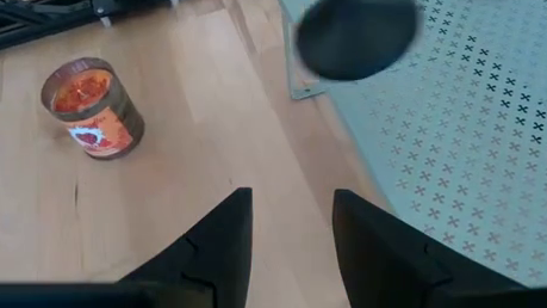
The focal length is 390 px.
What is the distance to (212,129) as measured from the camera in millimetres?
449

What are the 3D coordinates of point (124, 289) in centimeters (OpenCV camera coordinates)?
(-1.3, 1.2, 3.4)

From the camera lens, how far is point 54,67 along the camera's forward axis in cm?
52.1

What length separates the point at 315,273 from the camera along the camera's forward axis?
0.36 meters

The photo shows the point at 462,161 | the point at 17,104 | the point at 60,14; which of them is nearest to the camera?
the point at 462,161

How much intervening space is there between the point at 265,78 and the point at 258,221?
18.9 cm

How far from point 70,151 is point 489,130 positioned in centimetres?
42.5

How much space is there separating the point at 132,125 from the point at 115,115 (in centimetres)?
3.5

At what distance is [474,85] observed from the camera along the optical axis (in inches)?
11.20

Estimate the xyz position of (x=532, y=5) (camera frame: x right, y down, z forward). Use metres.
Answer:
(0.216, -0.124, 0.324)

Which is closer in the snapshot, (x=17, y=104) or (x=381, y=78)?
(x=381, y=78)

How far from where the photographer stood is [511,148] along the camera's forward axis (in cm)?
25.6

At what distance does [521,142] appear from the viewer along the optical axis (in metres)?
0.26

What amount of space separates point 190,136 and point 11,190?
0.21 m

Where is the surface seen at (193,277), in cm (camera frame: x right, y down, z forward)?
(-1.2, 1.9, 6.0)

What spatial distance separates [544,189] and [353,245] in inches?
8.23

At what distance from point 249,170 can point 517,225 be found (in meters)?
0.25

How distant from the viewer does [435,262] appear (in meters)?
0.07

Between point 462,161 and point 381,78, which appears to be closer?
point 462,161

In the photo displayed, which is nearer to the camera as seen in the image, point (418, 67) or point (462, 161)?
point (462, 161)

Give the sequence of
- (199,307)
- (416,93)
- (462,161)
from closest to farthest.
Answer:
(199,307) < (462,161) < (416,93)

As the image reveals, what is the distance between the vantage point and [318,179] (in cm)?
40.6

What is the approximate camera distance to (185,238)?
0.07m
